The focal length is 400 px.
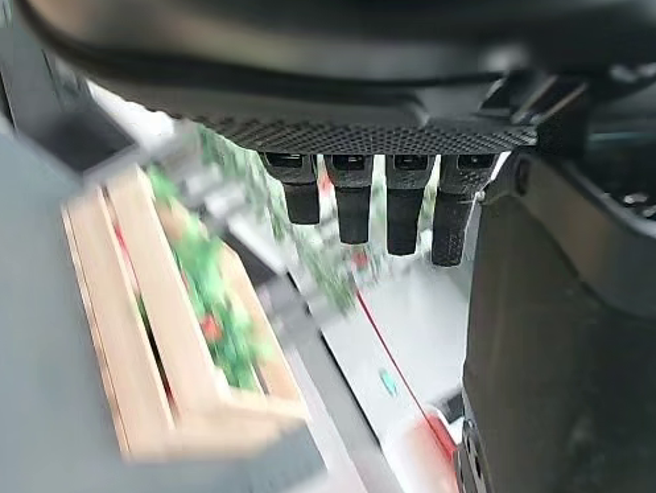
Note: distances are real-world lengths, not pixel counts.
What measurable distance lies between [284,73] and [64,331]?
545 millimetres

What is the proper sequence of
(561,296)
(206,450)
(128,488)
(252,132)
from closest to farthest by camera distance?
(561,296), (252,132), (128,488), (206,450)

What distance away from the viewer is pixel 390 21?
0.046 meters

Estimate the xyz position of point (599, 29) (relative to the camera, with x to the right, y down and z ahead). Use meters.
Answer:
(0.030, -0.024, 0.043)

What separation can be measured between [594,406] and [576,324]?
13 mm

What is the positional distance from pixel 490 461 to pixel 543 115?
6.9 cm

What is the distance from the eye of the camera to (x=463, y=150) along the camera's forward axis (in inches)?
3.05

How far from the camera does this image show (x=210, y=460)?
1.970ft

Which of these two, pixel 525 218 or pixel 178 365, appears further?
pixel 178 365

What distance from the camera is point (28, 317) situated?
46.2 centimetres

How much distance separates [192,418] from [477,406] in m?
0.458

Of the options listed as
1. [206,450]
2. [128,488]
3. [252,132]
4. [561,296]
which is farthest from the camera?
[206,450]

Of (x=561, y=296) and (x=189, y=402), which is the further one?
(x=189, y=402)

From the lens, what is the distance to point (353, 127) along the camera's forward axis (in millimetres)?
69

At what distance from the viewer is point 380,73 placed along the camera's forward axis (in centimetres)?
5.1

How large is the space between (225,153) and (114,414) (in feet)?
2.637

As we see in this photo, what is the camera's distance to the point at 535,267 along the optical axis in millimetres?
61

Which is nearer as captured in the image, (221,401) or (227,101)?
(227,101)

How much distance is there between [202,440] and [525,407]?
1.843ft

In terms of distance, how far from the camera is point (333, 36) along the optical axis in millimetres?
49

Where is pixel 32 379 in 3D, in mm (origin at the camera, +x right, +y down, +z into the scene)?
(-288, 132, 422)

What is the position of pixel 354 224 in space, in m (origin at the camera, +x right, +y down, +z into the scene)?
(0.011, -0.009, 0.159)

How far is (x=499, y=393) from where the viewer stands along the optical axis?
0.074m
